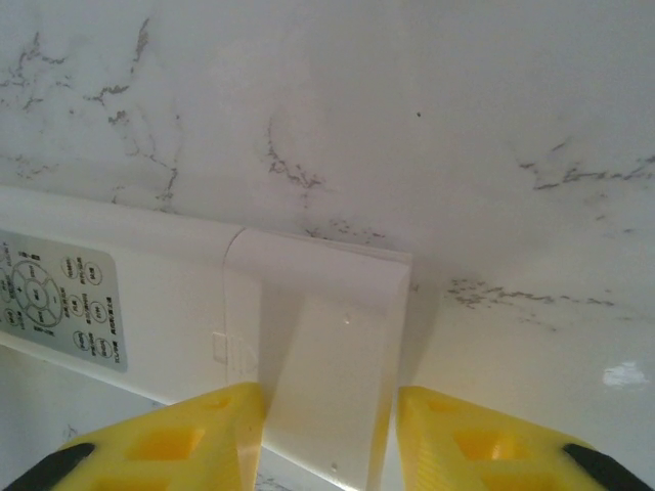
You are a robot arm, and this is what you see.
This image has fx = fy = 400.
> How far is the point at column 511, row 417 away from the remote at pixel column 164, row 297, in mm? A rough figure will do.
80
> Could you work out the distance between the point at column 53, row 437 and the point at column 439, row 442, in mm? A rough figure will do.
177
> I want to know how far the remote at pixel column 164, row 297 is from the camera. Measure in mm. A rough figure will do.
99
> how about the point at column 53, row 437, is it farther than 70mm from the camera
Reply YES or NO.
YES
> What's the camera's distance to the point at column 511, row 417, in mm? A rough figure will do.
72
> The point at column 205, row 76 — depth, in mm? A rough figure will do.
97
